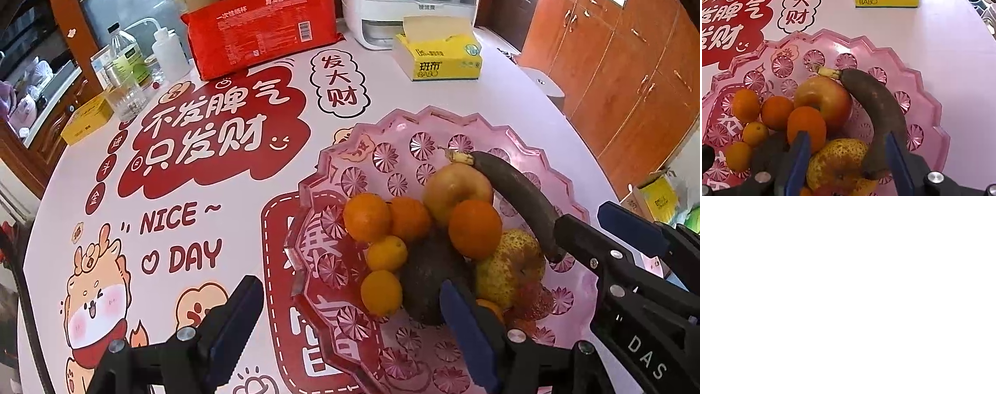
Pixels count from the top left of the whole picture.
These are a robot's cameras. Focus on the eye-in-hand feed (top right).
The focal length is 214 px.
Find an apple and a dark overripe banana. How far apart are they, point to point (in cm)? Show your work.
Apple: pixel (825, 98), depth ≈ 21.5 cm
Dark overripe banana: pixel (879, 98), depth ≈ 21.5 cm
Gap across the image ≈ 5.5 cm
Depth gap = 21.5 - 21.5 = 0.0 cm
Distance = sqrt(gap across the image^2 + depth gap^2) = sqrt(5.5^2 + 0.0^2) = 5.5 cm
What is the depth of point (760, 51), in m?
0.256
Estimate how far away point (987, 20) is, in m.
1.073
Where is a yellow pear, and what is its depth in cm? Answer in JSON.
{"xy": [839, 160], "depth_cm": 17.6}
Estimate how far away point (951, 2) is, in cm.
43.5
